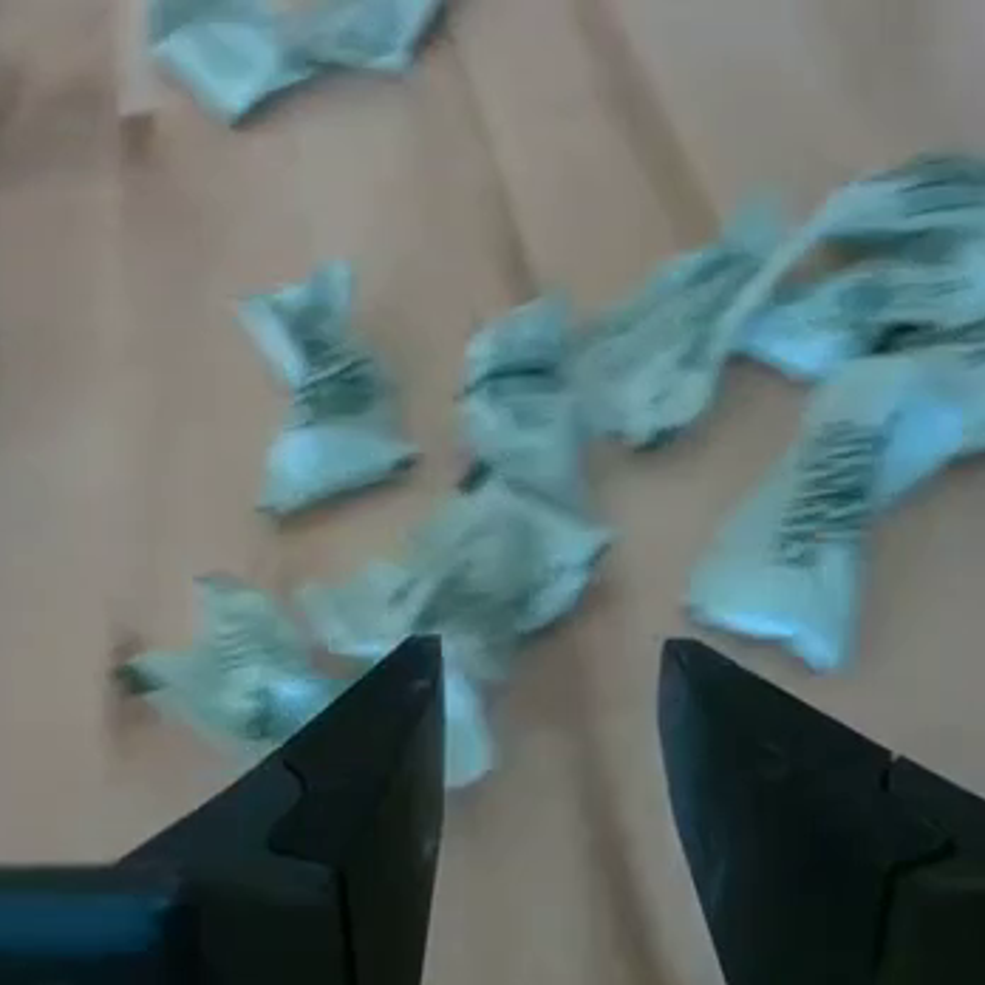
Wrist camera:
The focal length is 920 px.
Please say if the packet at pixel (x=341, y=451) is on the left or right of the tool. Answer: left
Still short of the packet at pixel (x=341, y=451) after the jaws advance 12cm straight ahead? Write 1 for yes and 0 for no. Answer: 0
